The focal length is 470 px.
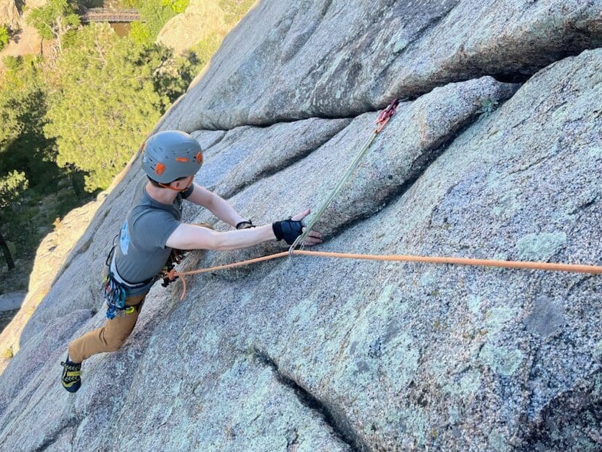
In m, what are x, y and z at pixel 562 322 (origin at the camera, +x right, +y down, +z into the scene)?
(1.42, 0.52, 2.63)

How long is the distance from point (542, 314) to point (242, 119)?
29.0ft

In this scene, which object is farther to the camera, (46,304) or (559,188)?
(46,304)

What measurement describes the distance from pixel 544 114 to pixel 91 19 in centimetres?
8221

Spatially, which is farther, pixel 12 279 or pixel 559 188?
pixel 12 279

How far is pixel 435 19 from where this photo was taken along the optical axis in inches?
223

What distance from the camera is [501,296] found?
292 cm

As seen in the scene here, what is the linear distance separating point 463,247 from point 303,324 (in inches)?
62.9

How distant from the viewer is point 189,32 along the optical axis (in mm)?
60531

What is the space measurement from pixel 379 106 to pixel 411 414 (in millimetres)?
3917

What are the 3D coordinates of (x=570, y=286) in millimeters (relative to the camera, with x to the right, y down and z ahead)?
(1504, 340, 2694)

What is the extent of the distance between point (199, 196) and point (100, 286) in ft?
17.7

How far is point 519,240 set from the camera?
3.07 m

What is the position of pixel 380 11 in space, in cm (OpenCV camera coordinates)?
(113, -308, 680)

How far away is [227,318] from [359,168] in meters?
2.14

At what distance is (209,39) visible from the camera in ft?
175

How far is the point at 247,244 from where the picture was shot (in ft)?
15.0

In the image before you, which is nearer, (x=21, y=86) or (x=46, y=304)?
(x=46, y=304)

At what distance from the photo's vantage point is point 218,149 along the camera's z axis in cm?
1050

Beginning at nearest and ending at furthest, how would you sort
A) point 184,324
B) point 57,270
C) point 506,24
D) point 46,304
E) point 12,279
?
point 506,24 → point 184,324 → point 46,304 → point 57,270 → point 12,279

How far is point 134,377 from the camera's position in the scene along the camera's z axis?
5736 mm

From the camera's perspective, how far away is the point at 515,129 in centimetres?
373

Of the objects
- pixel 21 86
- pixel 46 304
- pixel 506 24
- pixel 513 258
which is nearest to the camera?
pixel 513 258
